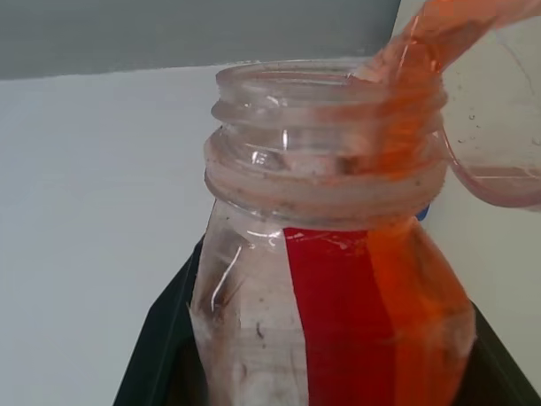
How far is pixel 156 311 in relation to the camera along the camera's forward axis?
72mm

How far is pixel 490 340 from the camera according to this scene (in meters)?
0.071

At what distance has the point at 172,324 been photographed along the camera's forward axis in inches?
2.57

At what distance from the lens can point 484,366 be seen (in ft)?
0.220

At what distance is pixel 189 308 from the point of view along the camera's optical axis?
6.8 cm

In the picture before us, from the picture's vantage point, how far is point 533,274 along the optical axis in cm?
29.4

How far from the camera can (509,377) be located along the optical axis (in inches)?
2.51

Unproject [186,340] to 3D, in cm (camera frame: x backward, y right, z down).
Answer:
(-6.4, -1.6, 2.6)

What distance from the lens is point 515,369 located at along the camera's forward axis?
6.6cm

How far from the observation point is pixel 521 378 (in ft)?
0.213

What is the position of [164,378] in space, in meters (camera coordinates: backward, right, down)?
(-0.058, -0.018, 0.029)
